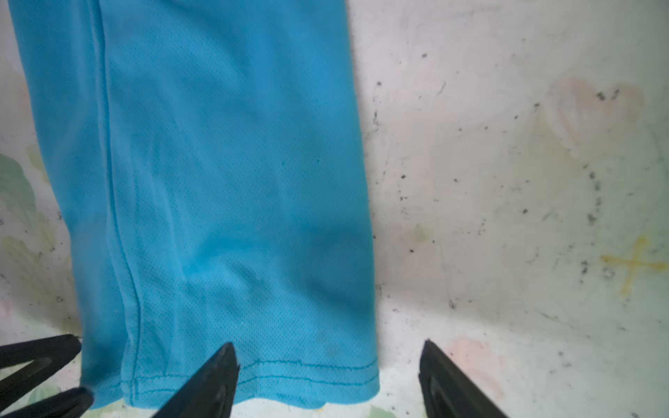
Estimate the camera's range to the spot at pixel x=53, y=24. I'd estimate 12.7 cm.
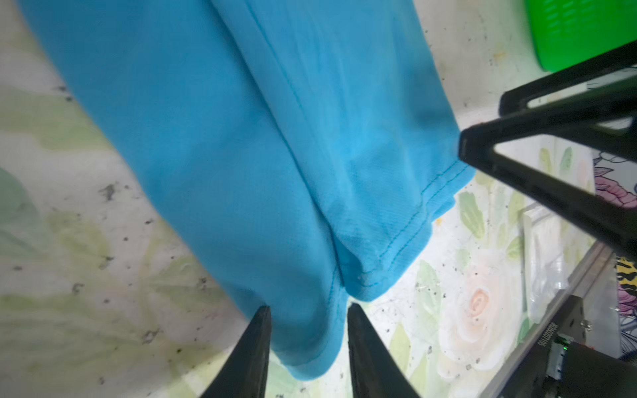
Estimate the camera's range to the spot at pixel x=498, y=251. I'd estimate 22.1 cm.
